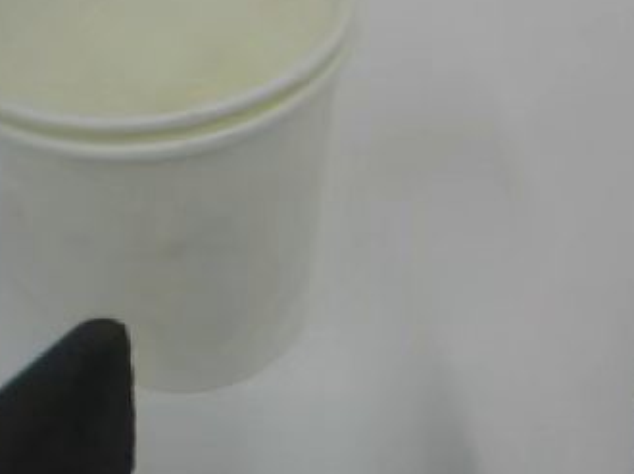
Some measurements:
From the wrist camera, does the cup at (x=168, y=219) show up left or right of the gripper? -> left
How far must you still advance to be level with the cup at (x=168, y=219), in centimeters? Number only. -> 5.4
